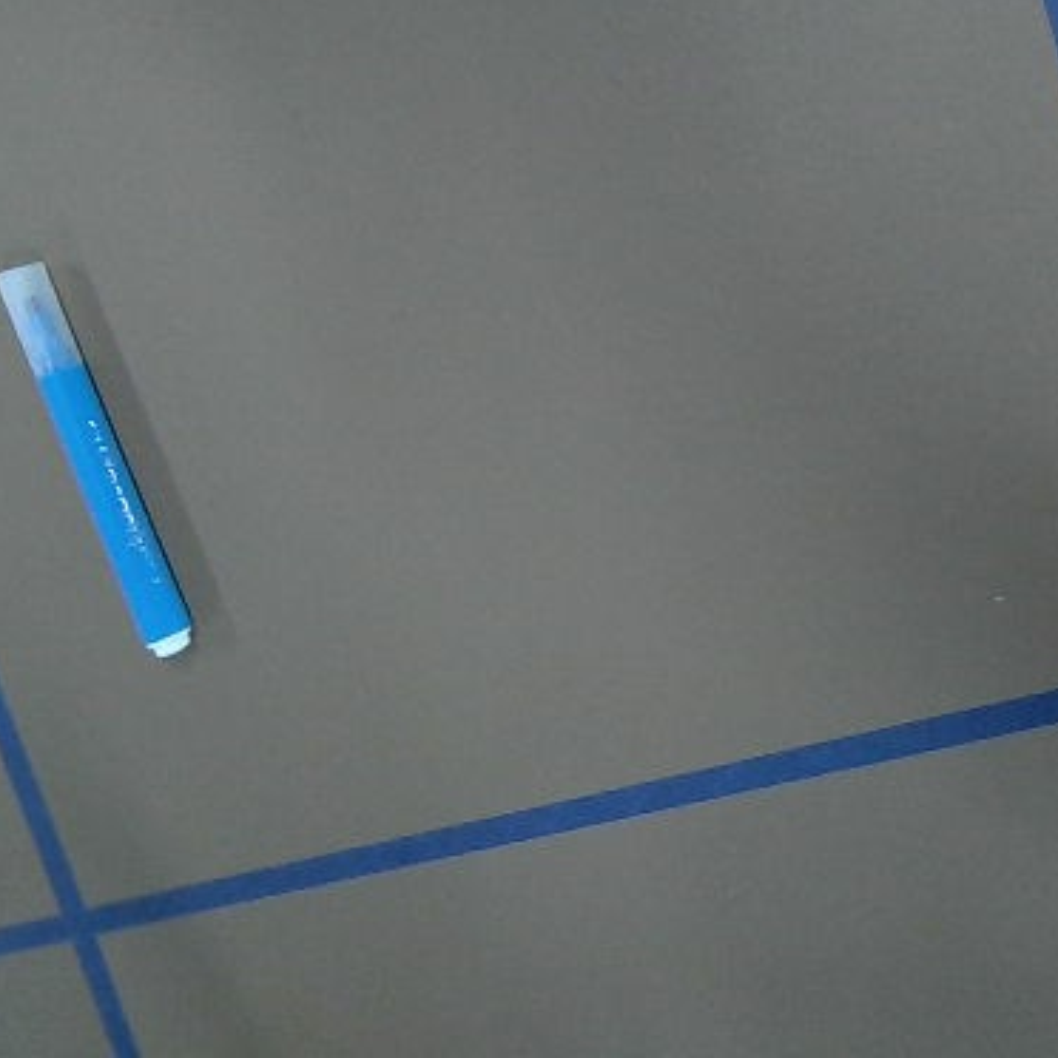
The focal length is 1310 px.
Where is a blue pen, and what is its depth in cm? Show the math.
Position in the image: (157, 610)
Opposite edges: (18, 268), (175, 653)
Apparent span = √((175 − 18)² + (653 − 268)²) = 416 px
True span ≈ 13.3 cm
Distance from the camera = focal length × true span / apparent span = 1310 × 13.3 / 416 = 41.9 cm
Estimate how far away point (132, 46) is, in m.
0.410
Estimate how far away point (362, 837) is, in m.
0.430
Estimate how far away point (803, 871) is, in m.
0.399
